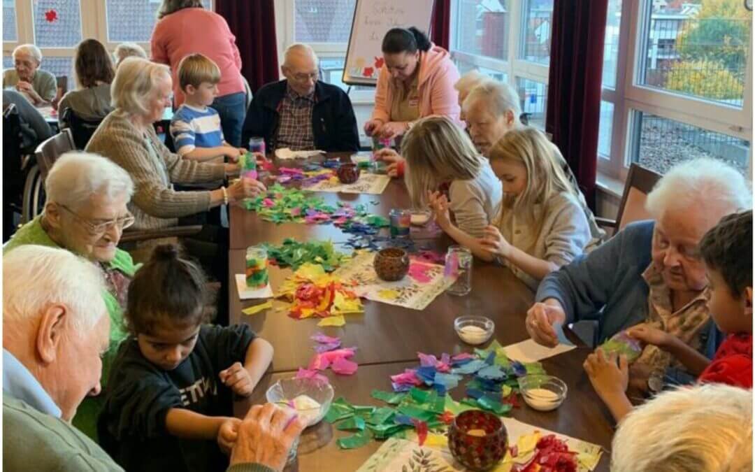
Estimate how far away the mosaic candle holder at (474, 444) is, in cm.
134.8
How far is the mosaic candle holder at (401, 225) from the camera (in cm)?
274.0
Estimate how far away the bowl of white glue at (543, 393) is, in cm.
158.9
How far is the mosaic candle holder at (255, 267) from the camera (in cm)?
220.7
